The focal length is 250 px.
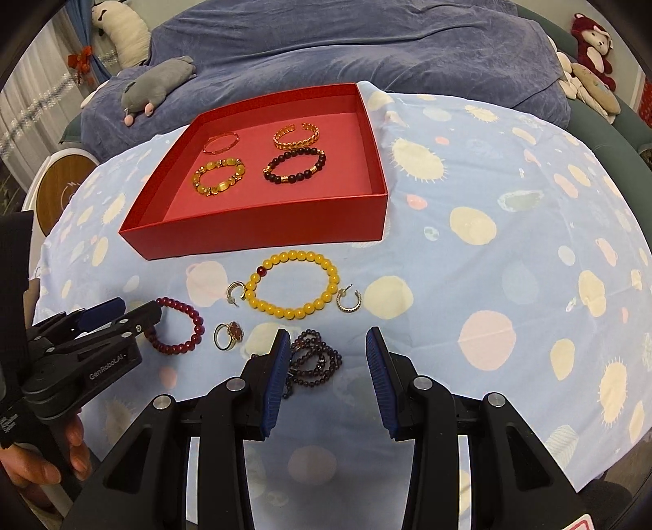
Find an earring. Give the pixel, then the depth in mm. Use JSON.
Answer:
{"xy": [235, 294], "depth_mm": 189}

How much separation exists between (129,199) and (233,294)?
288 millimetres

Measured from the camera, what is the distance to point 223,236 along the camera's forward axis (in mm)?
189

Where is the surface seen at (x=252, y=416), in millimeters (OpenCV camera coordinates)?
(-23, 45, 68)

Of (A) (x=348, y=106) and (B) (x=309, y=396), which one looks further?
(A) (x=348, y=106)

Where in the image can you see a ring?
[228, 334]

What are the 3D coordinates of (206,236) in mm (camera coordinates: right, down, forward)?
(-98, -30, 188)

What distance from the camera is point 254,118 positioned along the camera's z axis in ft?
1.027

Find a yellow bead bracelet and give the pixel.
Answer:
[294, 284]

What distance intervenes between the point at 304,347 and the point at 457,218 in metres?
0.167

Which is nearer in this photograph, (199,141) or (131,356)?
(131,356)

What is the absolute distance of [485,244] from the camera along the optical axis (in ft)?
0.603

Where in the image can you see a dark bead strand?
(314, 361)

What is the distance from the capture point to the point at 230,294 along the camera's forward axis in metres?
0.189

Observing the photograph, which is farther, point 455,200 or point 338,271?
point 455,200

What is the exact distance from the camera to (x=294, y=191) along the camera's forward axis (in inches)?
9.30

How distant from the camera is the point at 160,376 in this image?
0.160 metres

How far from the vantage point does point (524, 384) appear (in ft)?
0.410

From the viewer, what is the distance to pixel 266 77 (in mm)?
655

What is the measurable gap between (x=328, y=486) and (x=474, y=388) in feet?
0.368

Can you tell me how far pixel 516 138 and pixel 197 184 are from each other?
1.504 feet
